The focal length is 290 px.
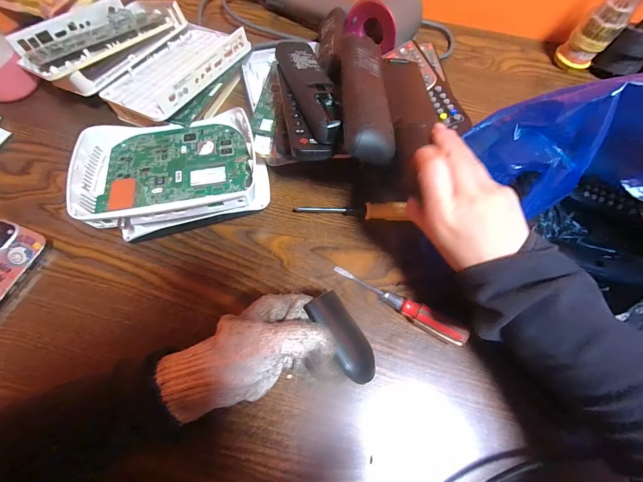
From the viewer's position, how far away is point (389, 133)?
0.781 feet

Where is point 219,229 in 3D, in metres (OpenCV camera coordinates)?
(-0.118, -0.014, 0.337)

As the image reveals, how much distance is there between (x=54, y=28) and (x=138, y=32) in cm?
11.7

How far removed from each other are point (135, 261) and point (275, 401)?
0.698ft

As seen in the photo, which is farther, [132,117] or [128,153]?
[132,117]

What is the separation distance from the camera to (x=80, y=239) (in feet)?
1.059

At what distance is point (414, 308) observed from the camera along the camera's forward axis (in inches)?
11.21

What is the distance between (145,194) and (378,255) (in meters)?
0.261

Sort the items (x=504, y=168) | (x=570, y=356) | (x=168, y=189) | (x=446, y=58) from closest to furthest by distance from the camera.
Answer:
(x=570, y=356)
(x=504, y=168)
(x=168, y=189)
(x=446, y=58)

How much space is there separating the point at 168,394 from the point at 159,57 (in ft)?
1.385

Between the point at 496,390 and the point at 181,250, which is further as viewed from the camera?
the point at 181,250

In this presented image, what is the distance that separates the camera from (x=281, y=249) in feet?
1.071

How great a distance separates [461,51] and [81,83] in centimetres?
52.7

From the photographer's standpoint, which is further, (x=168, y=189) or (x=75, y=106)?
(x=75, y=106)

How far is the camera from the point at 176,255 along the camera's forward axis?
0.323 metres

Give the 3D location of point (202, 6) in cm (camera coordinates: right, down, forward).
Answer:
(-18.5, -36.6, 45.2)

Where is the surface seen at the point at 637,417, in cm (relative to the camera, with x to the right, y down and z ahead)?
(18.8, 10.5, 17.2)

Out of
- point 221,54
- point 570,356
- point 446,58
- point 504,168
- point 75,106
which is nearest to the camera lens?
point 570,356

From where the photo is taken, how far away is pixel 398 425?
0.268 metres

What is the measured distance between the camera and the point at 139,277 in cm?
31.7

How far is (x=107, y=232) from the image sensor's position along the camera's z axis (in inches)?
12.86

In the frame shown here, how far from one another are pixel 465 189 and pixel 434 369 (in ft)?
0.605

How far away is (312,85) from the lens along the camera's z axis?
11.13 inches
